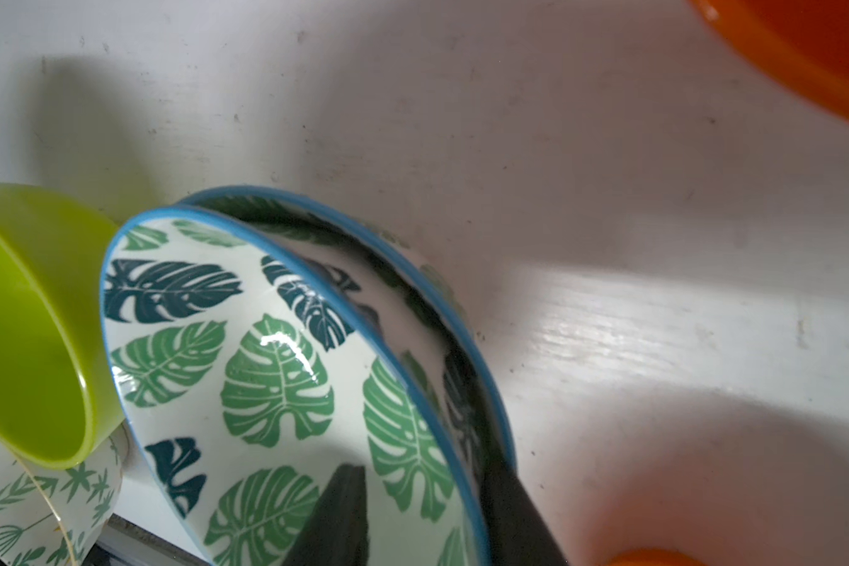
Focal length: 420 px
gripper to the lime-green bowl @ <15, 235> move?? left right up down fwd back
left by 13.2cm, then up by 3.0cm, then forward by 6.0cm

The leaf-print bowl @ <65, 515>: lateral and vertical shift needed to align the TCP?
left by 17.1cm, then down by 11.1cm

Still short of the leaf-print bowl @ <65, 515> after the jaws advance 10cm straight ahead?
no

